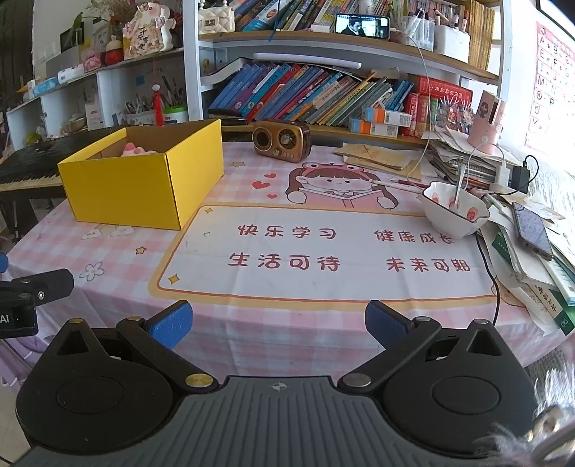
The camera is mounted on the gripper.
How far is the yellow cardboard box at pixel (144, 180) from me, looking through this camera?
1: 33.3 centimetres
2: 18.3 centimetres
1
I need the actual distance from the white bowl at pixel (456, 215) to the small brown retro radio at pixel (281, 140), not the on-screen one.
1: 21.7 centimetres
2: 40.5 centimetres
2
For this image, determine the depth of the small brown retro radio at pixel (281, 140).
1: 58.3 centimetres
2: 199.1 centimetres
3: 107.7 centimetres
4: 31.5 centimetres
1
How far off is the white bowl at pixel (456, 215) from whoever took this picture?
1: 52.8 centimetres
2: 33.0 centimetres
2
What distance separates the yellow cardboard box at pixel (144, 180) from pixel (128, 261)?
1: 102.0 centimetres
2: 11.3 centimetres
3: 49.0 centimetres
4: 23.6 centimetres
2
